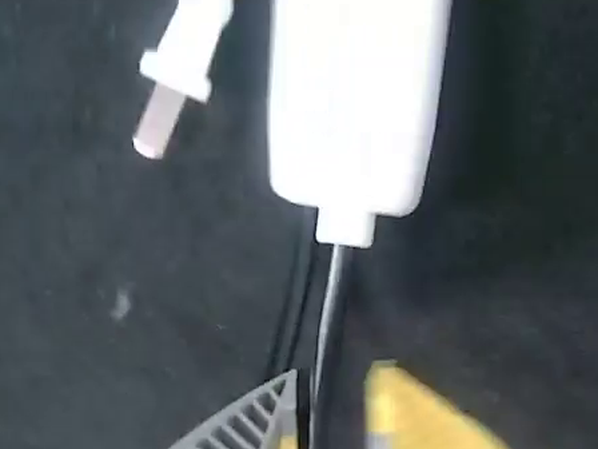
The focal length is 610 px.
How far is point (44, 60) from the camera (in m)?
0.150
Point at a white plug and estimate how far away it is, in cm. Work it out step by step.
Location: (359, 46)
Edges: (268, 108), (436, 116)
Span in the image = √((436 − 268)² + (116 − 108)²) = 168 px
True span ≈ 3.1 cm
Distance = focal length × true span ÷ span in the image = 610 × 3.1 ÷ 168 = 11.3 cm
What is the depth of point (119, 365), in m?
0.170
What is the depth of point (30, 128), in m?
0.156
